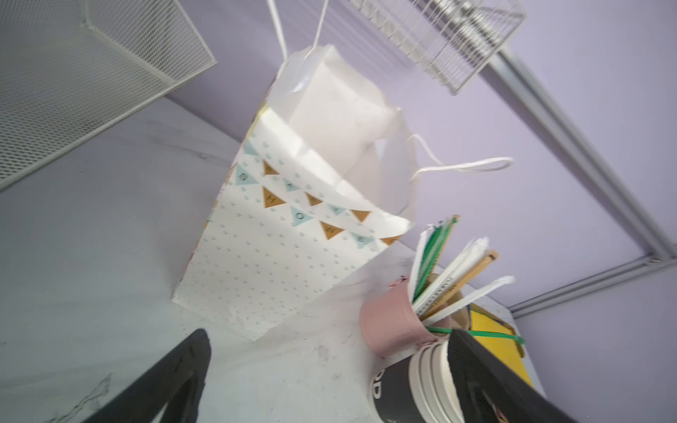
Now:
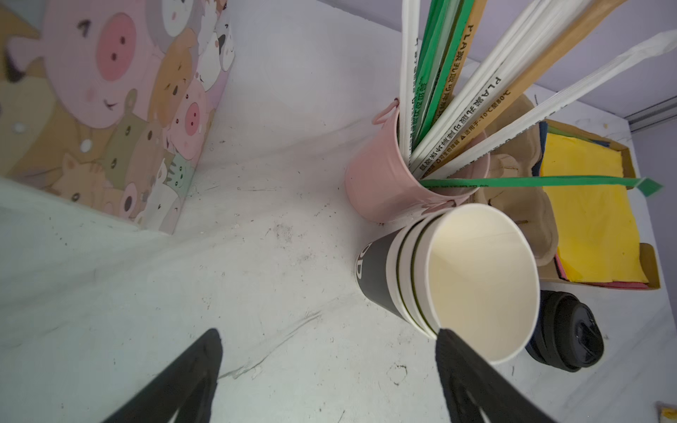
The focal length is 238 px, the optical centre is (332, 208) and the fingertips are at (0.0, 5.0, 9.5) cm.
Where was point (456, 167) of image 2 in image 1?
[433, 321]
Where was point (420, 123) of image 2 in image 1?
[413, 291]
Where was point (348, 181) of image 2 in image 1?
[363, 321]
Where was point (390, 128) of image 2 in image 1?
[402, 290]
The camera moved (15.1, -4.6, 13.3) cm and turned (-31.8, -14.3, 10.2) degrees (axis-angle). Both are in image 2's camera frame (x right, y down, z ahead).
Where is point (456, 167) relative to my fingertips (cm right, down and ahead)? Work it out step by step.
In image 1: (433, 321)
Lens distortion: small
Corrected for the turn = (433, 321) rotated by (31.8, 14.3, -10.2) degrees = (510, 161)
Parallax in x = 510 - 456 = 54 px
Pixels from centre = 510 - 332 = 178 px
Depth = (focal length * move right - pixels from centre * move ahead) / parallax = (238 * 15.1 - 178 * 13.3) / 54 = (3593.8 - 2367.4) / 54 = 1226.4 / 54 = 22.7 cm
Right of the camera ≈ 11.8 cm
Down from the camera ≈ -3.6 cm
Offset = (right, down, depth) - fingertips = (11.8, -3.6, 22.7) - (0.0, 5.0, 9.5) = (11.8, -8.6, 13.2) cm
Between the fingers? no
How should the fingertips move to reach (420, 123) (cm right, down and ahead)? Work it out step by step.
In image 1: (413, 291)
Lens distortion: small
Corrected for the turn = (413, 291) rotated by (31.8, 14.3, -10.2) degrees = (489, 133)
Parallax in x = 489 - 420 = 69 px
Pixels from centre = 489 - 332 = 157 px
Depth = (focal length * move right - pixels from centre * move ahead) / parallax = (238 * 15.1 - 157 * 13.3) / 69 = (3593.8 - 2088.1) / 69 = 1505.7 / 69 = 21.8 cm
Right of the camera ≈ 8.0 cm
Down from the camera ≈ -7.3 cm
Offset = (right, down, depth) - fingertips = (8.0, -7.3, 21.8) - (0.0, 5.0, 9.5) = (8.0, -12.3, 12.3) cm
Between the fingers? no
